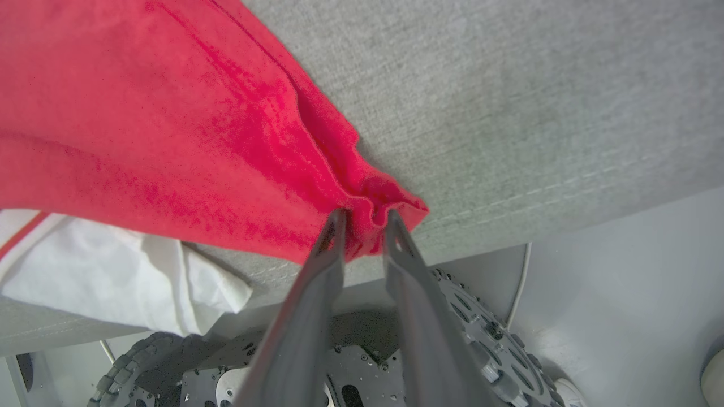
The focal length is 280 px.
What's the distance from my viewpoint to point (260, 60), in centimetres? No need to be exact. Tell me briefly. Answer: Relative to the camera, point (260, 60) sits at a depth of 9 centimetres.
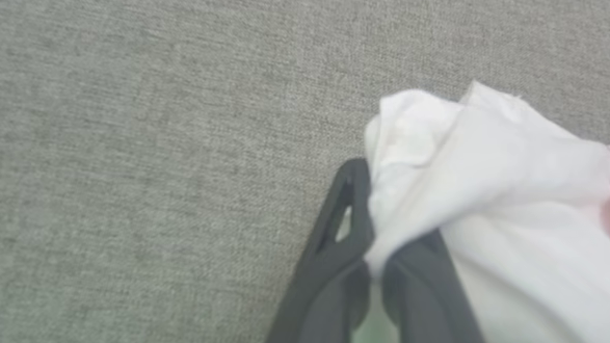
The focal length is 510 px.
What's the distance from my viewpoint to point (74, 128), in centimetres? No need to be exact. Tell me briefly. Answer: Relative to the camera, point (74, 128) sits at a depth of 16 centimetres.
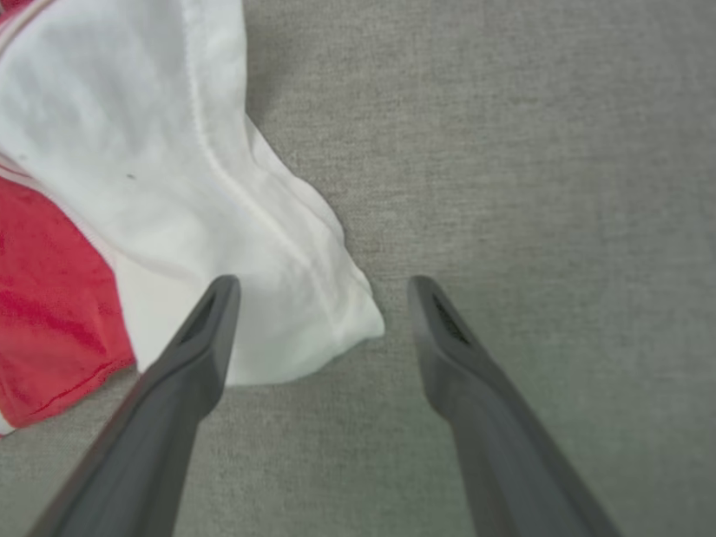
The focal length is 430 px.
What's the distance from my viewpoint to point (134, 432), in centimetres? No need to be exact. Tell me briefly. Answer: Relative to the camera, point (134, 432) sits at a depth of 6 centimetres.
